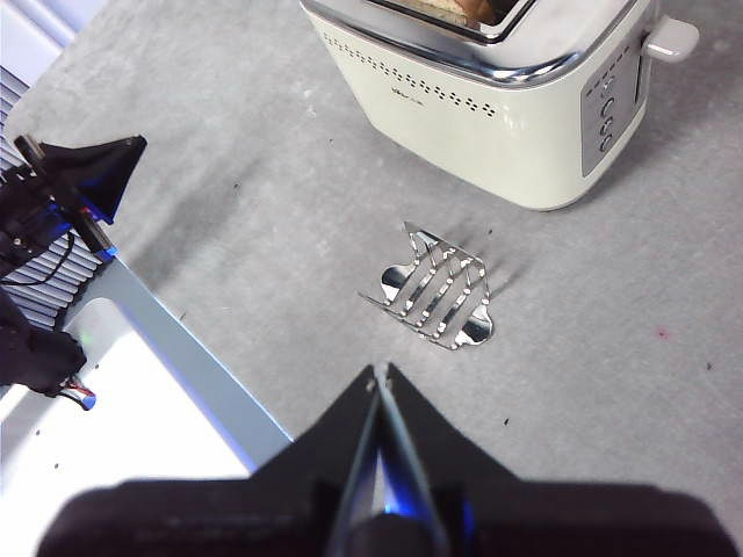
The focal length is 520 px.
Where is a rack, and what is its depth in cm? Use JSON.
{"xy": [438, 290], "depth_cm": 46.5}
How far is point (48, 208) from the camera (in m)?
0.450
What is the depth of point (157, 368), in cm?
54.0
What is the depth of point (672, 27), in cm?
32.6
